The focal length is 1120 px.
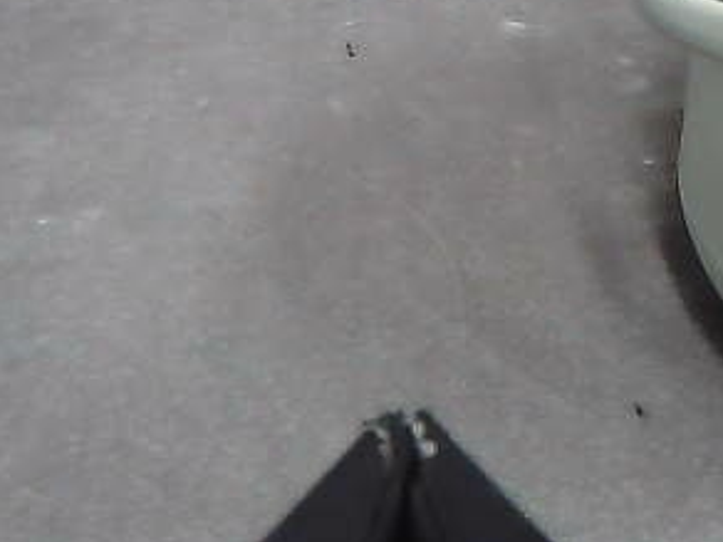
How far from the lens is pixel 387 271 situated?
361 mm

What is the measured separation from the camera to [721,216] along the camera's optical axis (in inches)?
11.24

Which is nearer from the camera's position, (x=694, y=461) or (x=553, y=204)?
(x=694, y=461)

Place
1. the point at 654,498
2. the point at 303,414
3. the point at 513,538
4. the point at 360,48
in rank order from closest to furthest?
1. the point at 513,538
2. the point at 654,498
3. the point at 303,414
4. the point at 360,48

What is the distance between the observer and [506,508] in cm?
10.6

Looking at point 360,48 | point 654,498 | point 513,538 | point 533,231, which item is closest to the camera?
point 513,538

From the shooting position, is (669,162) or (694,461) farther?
(669,162)

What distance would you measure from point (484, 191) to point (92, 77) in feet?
0.663

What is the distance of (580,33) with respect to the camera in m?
0.500

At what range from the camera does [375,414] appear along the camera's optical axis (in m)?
0.307

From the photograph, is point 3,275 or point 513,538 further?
point 3,275

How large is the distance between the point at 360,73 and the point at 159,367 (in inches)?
7.86

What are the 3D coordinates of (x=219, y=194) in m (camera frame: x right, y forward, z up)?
(-0.052, 0.410, 0.028)

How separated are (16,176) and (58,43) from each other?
128 millimetres

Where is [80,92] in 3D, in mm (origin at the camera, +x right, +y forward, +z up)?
(-122, 490, 78)

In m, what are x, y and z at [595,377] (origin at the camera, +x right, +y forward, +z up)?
(0.065, 0.311, -0.030)

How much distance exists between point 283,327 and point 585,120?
163 millimetres

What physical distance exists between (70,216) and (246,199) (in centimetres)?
6.2

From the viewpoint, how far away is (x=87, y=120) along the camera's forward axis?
468mm

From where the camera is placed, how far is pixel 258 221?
393mm

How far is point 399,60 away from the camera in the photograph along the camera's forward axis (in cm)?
49.3

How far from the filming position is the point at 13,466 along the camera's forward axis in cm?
30.3

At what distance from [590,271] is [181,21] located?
0.925 ft
